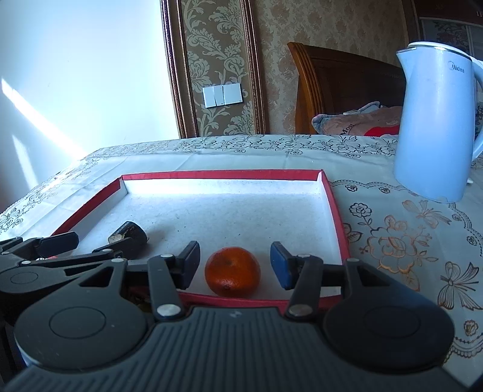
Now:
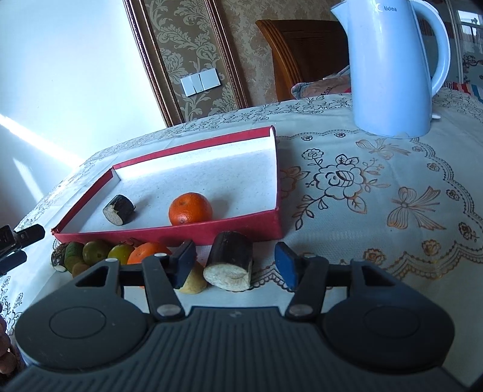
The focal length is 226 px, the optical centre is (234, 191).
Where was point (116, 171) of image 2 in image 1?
[125, 182]
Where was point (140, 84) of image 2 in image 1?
[159, 85]
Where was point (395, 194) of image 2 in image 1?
[442, 270]
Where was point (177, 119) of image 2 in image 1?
[191, 130]
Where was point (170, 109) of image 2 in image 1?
[186, 118]
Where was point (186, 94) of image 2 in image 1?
[206, 105]
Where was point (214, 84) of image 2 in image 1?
[235, 100]
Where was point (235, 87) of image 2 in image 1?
[256, 107]
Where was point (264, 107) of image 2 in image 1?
[293, 137]
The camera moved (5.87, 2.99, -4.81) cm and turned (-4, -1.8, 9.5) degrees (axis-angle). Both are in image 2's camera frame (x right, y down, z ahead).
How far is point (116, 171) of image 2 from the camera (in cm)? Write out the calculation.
Match in image 1: (125, 182)
Lens distortion: too large to triangulate
Estimated depth ~ 40.0 cm
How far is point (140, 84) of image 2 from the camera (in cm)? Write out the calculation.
Match in image 1: (159, 85)
Lens distortion: too large to triangulate
Estimated depth ~ 84.4 cm
